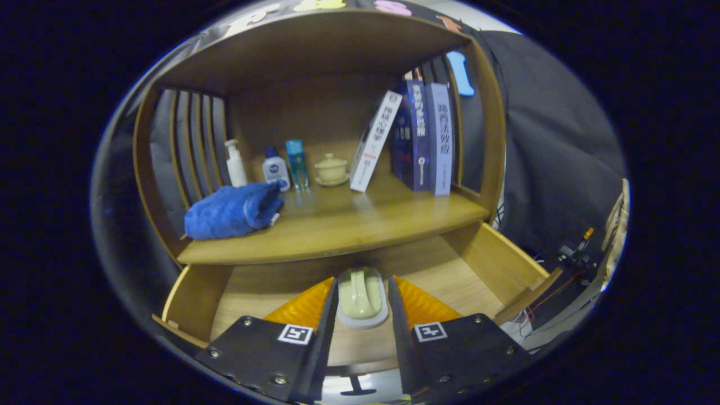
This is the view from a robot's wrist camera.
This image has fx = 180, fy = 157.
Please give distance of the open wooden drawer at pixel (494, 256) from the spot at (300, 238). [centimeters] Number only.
28.8
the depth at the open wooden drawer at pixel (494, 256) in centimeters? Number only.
22.4
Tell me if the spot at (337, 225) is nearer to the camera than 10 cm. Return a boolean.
false
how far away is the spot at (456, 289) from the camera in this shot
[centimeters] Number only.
24.3
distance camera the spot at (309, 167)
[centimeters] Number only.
48.8
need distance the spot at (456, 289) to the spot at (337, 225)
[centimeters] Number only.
22.3
